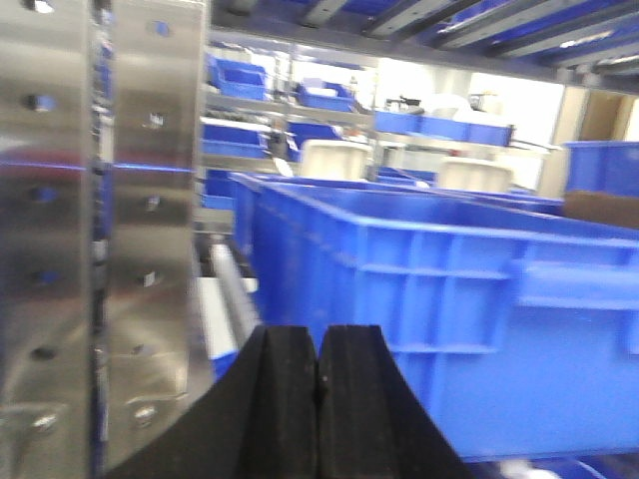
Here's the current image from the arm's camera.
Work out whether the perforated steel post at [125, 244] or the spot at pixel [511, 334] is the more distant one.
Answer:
The spot at pixel [511, 334].
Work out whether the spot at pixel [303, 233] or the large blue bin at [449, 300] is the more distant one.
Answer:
The spot at pixel [303, 233].
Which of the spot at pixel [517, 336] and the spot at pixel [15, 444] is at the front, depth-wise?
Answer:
The spot at pixel [15, 444].
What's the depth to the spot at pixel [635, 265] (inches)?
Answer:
Approximately 12 in.
